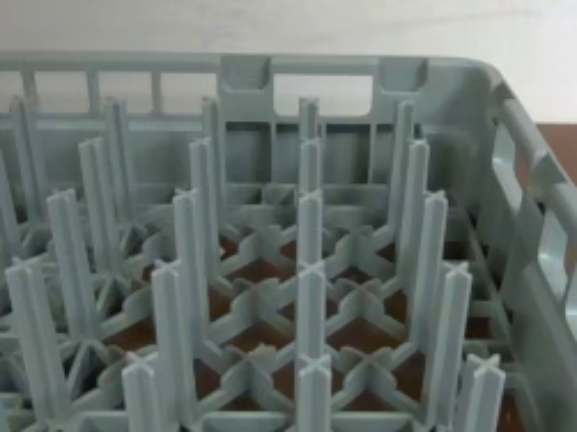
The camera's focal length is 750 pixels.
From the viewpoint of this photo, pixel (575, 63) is 59.7 centimetres away.
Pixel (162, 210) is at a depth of 45.8 centimetres.
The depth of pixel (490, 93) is 41.5 centimetres.
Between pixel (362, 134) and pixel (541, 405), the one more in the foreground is pixel (541, 405).
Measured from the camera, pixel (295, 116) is 48.3 centimetres away.
